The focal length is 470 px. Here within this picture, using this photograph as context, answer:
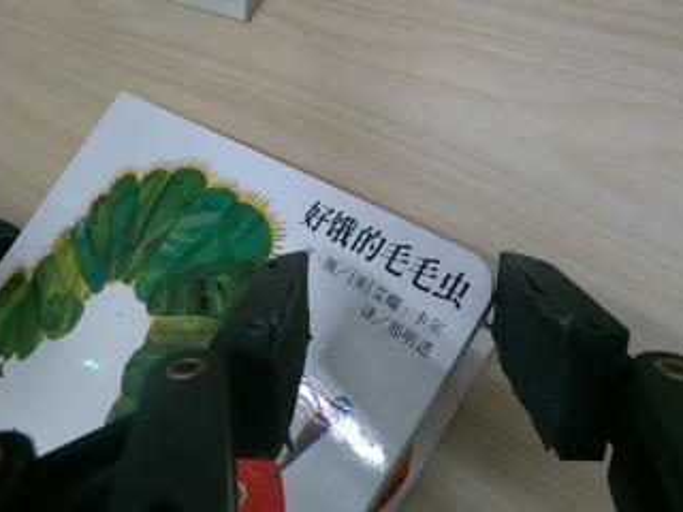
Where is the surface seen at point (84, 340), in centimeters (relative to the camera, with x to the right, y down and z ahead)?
(-9.2, 3.0, 17.0)

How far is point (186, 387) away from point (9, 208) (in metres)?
0.210

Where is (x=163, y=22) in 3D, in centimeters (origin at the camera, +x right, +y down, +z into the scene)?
(-8.6, -11.3, 22.6)

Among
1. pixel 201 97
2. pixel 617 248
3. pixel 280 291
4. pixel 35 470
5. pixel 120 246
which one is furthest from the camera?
pixel 201 97

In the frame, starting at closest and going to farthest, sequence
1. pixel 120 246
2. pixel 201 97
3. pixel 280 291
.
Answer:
pixel 280 291, pixel 120 246, pixel 201 97

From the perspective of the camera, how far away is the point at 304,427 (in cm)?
13.9

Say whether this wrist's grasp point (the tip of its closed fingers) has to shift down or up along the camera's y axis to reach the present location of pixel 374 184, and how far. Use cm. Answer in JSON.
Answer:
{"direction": "up", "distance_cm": 3.2}

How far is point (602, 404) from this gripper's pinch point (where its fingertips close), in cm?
5.2

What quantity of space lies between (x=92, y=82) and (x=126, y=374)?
0.496ft

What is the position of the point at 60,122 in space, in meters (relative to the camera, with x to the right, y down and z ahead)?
(-0.135, -0.064, 0.229)

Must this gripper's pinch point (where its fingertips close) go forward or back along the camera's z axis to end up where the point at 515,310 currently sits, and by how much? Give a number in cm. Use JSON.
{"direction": "back", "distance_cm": 2.0}

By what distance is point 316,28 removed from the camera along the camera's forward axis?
0.643 ft

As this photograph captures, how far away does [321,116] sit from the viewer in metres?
0.183

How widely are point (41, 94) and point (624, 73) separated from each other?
0.262 meters

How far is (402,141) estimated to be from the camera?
0.169m

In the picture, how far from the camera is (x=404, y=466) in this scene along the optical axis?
13.7 centimetres

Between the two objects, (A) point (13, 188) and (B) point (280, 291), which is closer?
(B) point (280, 291)

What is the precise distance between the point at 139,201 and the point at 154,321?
4.9 centimetres

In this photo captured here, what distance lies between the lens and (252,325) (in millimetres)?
74

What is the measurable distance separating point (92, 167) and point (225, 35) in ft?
0.270

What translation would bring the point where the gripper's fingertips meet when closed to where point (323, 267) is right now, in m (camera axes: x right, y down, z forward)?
(-0.020, -0.003, 0.041)

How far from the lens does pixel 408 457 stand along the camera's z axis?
138 millimetres

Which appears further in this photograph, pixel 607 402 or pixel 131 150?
pixel 131 150

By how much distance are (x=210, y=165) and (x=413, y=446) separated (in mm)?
122

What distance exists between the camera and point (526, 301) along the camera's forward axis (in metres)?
0.086

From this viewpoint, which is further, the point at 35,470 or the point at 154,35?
the point at 154,35

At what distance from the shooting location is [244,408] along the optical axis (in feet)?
0.248
